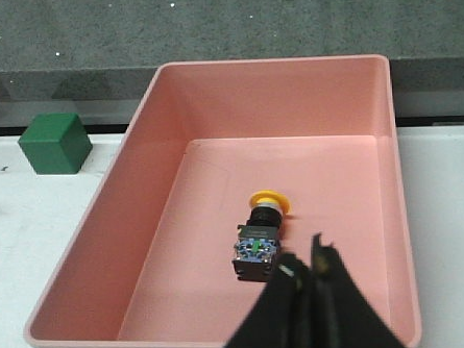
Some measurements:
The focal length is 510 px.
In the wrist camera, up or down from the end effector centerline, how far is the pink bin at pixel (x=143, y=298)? Relative to where the jaws point in the wrist view, the pink bin at pixel (x=143, y=298) is 20.6 cm down.
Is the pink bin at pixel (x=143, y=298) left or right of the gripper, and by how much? To be in line with the pink bin at pixel (x=143, y=298), the fingertips should slide 14.0 cm to the left.
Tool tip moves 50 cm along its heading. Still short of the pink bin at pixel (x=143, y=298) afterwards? no
